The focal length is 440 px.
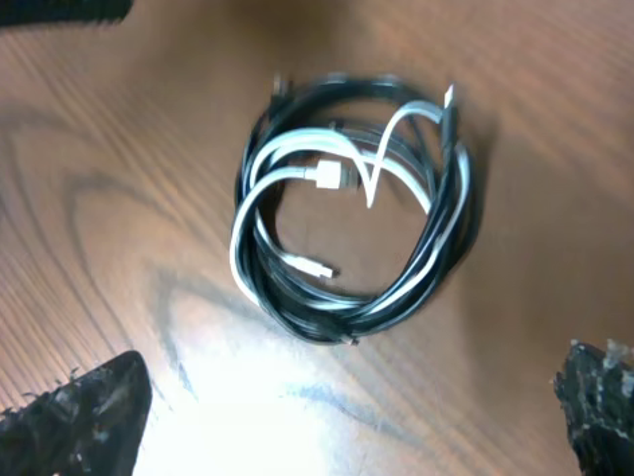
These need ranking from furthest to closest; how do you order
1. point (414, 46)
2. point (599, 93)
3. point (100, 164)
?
1. point (100, 164)
2. point (414, 46)
3. point (599, 93)

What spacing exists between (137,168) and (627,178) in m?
0.320

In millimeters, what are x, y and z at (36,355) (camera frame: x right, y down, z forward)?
(-186, 79, 302)

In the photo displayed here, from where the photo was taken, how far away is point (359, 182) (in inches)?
10.99

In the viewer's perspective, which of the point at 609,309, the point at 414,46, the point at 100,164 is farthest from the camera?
the point at 100,164

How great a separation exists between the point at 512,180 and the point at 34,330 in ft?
1.079

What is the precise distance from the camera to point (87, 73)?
1.160 feet

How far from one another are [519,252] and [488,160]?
6.0 centimetres

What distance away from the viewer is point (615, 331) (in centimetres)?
22.3

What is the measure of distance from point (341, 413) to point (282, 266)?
3.62 inches

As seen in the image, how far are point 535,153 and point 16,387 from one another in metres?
0.366

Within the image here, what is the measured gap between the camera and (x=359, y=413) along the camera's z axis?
24.5 centimetres

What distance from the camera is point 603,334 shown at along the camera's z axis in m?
0.225

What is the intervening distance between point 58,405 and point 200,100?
0.283 m

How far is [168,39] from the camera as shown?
344mm

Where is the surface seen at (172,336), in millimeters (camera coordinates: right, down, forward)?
(-91, 63, 283)

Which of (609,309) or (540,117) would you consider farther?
(540,117)

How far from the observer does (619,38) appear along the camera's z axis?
262 mm

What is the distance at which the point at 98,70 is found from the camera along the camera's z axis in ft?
1.155

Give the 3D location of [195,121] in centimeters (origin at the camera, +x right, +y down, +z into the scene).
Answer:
(-8.7, -8.4, 31.9)

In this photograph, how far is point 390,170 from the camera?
0.264 metres

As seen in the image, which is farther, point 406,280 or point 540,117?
point 540,117

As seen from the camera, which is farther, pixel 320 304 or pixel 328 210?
pixel 328 210
